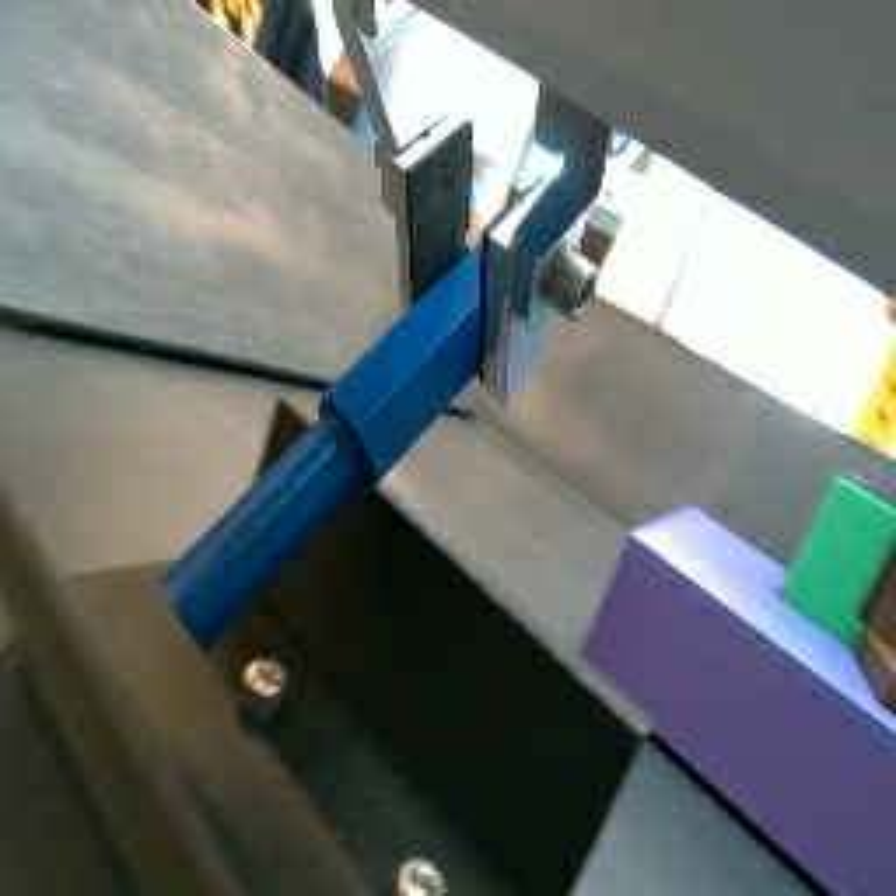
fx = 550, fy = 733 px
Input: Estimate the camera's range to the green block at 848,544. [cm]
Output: roughly 27.3 centimeters
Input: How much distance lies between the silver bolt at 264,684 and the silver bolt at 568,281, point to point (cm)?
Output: roughly 9.7 centimeters
